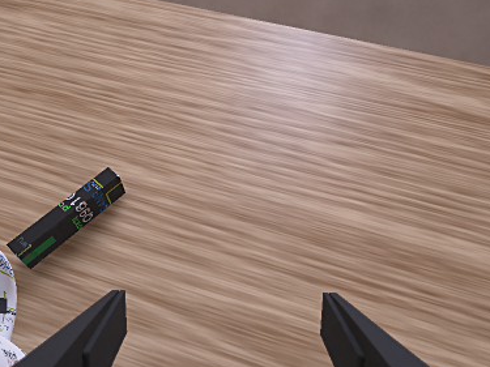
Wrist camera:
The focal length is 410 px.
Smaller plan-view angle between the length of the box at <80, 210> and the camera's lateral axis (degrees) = 49
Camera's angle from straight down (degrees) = 34
